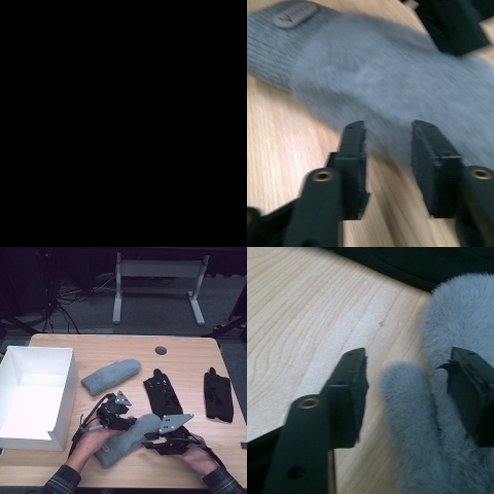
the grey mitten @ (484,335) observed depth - 10.6 centimetres
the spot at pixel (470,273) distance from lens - 15.7 centimetres
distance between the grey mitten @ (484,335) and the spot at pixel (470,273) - 7.6 centimetres
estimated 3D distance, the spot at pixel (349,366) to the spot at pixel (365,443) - 5.7 centimetres
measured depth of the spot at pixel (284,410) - 13.7 centimetres
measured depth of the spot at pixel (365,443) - 12.7 centimetres
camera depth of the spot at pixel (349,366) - 9.1 centimetres
